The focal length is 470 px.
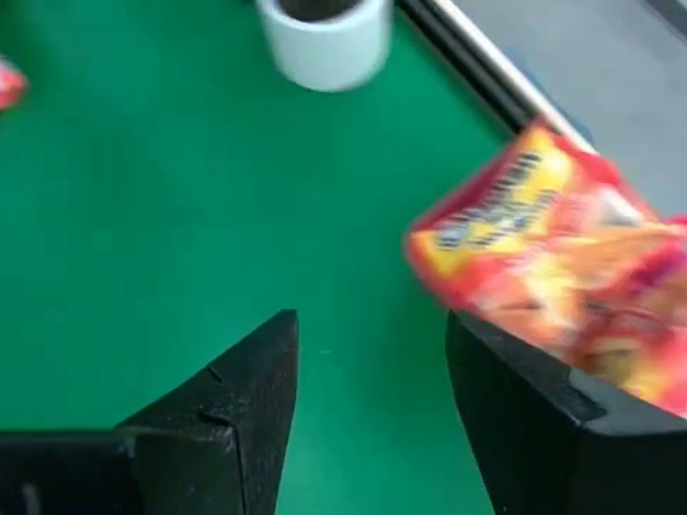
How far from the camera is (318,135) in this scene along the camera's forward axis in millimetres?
387

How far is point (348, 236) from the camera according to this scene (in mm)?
361

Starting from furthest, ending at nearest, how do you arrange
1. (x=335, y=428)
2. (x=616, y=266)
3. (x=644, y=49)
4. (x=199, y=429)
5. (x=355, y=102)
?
(x=644, y=49) > (x=355, y=102) > (x=335, y=428) > (x=616, y=266) > (x=199, y=429)

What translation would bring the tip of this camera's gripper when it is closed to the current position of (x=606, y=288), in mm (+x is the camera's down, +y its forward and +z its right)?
(-1, 153, 139)

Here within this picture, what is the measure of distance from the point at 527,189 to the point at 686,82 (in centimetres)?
137.2

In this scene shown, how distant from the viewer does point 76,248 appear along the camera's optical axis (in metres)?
0.372

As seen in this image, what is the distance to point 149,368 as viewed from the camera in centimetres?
34.1

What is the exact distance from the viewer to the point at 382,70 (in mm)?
400

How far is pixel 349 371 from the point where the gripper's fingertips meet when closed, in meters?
0.232

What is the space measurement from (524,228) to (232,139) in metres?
0.246

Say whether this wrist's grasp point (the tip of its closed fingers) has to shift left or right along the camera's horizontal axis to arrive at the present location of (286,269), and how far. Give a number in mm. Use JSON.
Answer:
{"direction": "left", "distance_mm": 53}

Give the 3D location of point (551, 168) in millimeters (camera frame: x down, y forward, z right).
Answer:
(-53, 278, 124)

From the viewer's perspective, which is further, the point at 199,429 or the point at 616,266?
the point at 616,266

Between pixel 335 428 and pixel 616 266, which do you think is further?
pixel 335 428

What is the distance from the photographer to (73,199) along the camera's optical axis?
0.385 metres

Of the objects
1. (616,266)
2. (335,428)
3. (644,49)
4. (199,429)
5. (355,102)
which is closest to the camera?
(199,429)

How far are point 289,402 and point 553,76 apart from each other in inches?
57.41

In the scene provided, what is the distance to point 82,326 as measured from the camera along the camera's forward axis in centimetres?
35.3

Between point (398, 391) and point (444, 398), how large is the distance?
1.25 inches

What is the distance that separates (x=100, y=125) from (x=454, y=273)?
0.331 meters

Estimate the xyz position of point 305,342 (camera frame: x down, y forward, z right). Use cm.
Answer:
(6.2, 34.0, -2.8)

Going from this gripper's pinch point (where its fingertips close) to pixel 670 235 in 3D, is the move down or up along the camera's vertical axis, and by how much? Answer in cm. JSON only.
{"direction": "up", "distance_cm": 3.1}

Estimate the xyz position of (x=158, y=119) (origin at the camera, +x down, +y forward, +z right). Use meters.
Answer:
(-0.120, 0.402, -0.161)

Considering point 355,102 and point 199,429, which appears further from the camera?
point 355,102

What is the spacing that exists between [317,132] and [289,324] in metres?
0.316

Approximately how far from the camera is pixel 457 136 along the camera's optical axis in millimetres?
378

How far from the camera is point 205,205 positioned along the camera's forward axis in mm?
376
